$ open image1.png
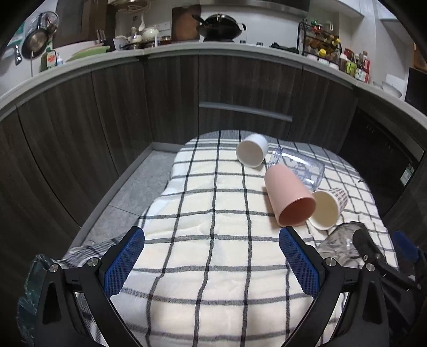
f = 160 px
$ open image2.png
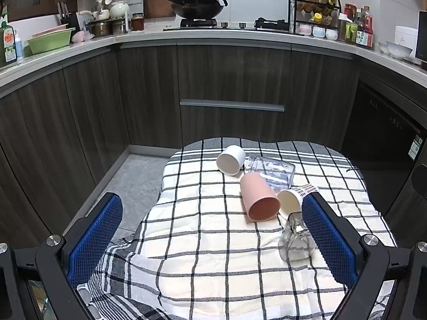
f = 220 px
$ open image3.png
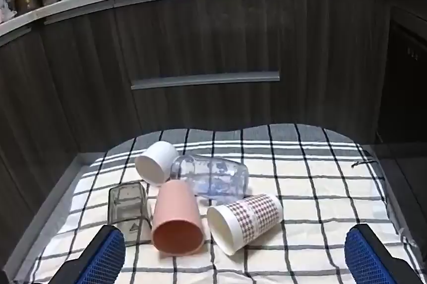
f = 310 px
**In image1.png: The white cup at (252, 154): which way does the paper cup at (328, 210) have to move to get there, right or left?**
left

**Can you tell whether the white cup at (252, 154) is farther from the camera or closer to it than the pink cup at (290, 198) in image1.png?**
farther

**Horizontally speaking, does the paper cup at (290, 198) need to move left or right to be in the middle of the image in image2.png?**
left

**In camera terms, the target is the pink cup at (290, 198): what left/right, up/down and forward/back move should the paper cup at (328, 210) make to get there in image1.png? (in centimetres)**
left 8.5 cm, up 2.5 cm, back 0.3 cm

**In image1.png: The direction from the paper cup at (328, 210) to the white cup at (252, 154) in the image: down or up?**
up

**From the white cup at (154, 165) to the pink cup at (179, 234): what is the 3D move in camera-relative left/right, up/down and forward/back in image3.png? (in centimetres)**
right 6.0 cm, down 9.5 cm, back 9.6 cm

